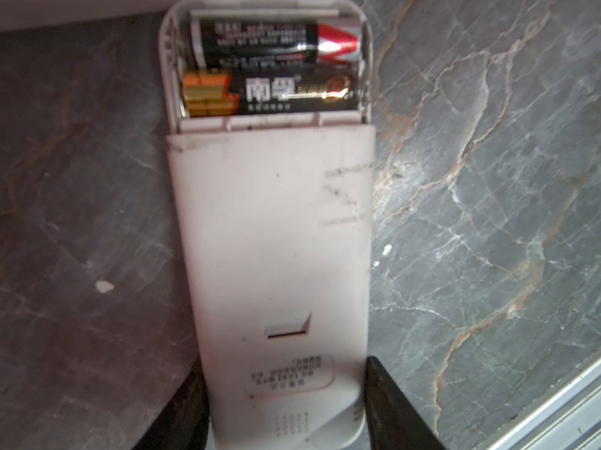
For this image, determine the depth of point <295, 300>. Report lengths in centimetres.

7.7 centimetres

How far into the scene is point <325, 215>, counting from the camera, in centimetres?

7.3 centimetres

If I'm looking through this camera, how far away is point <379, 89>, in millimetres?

84 millimetres

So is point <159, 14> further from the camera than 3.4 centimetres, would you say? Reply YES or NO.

YES

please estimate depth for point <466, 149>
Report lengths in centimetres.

9.6 centimetres

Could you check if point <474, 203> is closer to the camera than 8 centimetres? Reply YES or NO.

NO

